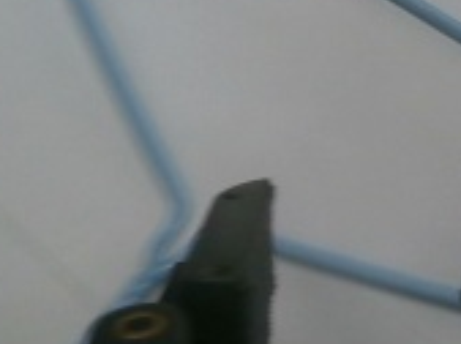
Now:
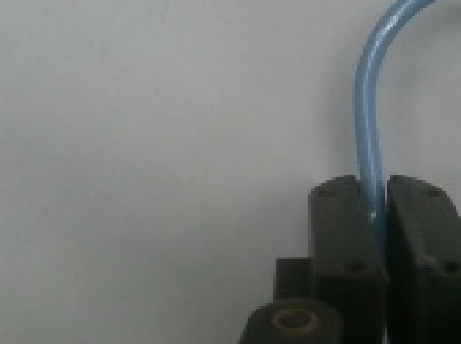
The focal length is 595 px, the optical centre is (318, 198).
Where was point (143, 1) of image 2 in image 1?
out of view
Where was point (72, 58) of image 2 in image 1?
out of view
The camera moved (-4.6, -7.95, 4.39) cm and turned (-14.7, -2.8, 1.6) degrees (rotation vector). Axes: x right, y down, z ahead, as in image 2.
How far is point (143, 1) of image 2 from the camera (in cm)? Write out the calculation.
Match in image 1: out of view, so can't triangulate
Depth by eye: about 12.3 cm
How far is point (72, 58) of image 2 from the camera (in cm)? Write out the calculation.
Match in image 1: out of view, so can't triangulate
Depth by eye: about 12.2 cm
